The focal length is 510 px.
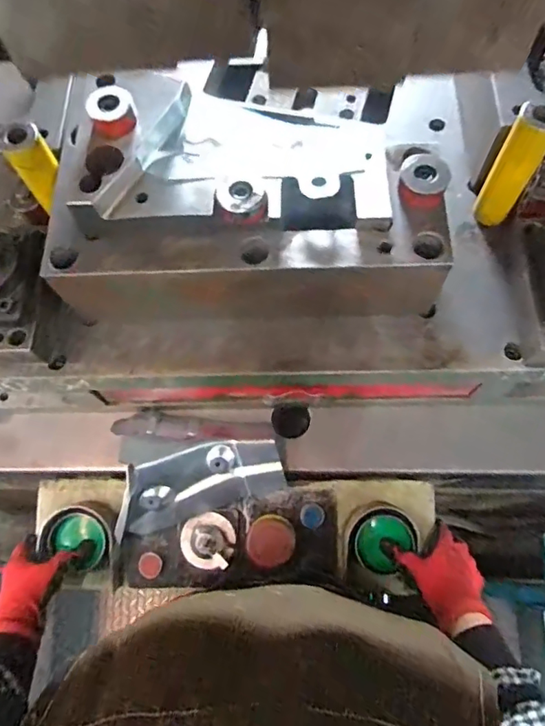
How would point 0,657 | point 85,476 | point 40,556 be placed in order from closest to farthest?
1. point 0,657
2. point 40,556
3. point 85,476

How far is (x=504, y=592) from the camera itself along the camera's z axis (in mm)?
1512

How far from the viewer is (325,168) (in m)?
0.48

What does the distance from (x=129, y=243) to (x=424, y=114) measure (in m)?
0.41

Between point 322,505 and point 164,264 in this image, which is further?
point 322,505

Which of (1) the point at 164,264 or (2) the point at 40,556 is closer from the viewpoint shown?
(1) the point at 164,264

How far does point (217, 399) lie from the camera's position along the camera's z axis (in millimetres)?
637

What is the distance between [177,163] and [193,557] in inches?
17.64

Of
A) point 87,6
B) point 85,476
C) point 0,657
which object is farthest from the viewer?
point 85,476

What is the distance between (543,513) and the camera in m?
1.53

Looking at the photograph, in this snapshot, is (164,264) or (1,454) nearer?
(164,264)

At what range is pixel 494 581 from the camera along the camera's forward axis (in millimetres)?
1549

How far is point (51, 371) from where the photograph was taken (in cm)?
54.7

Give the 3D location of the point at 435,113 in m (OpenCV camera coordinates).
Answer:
(0.203, -0.310, 0.635)

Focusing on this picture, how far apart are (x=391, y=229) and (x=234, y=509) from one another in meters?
0.38

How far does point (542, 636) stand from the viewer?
0.95 m

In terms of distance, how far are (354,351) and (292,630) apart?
30.4 centimetres

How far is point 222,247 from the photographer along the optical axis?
0.47m

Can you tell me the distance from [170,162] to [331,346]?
0.24m

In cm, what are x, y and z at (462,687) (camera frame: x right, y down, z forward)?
(11.2, 19.0, 29.9)

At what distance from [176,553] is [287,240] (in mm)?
410

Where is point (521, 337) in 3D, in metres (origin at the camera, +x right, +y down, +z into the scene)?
(0.262, -0.027, 0.536)

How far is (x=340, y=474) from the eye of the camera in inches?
24.14
